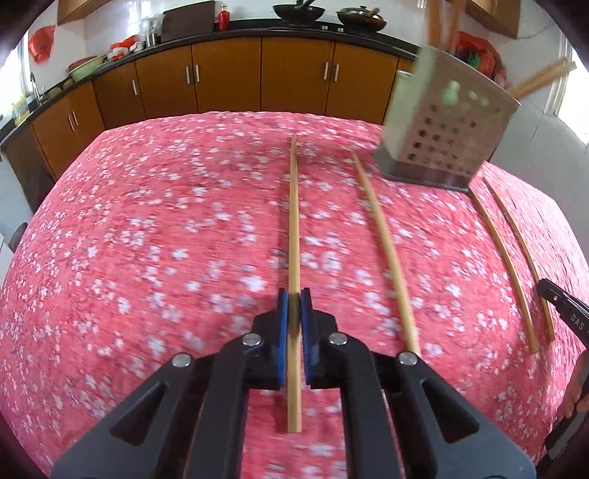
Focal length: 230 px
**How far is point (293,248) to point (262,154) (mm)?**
Approximately 123 mm

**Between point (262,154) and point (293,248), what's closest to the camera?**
Point (293,248)

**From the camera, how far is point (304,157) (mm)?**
Approximately 223 mm

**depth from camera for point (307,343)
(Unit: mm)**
Approximately 79 mm

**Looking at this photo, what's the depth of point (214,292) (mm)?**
Approximately 130 mm

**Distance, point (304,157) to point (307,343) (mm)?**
Approximately 190 mm

